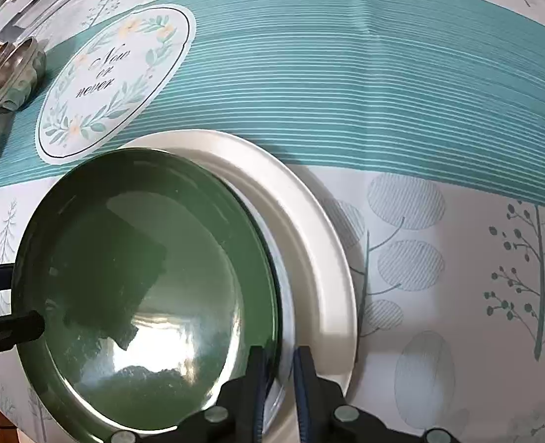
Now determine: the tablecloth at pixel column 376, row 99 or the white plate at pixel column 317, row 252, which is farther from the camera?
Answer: the tablecloth
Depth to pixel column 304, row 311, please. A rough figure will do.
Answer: about 0.13 m
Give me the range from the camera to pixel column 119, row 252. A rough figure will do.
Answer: about 0.16 m
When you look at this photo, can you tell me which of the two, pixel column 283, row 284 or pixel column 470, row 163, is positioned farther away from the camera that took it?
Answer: pixel column 470, row 163
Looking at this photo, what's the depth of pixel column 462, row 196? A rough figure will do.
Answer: about 0.14 m
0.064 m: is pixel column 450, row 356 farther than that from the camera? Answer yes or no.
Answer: yes
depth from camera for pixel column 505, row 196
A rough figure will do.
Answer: about 0.14 m
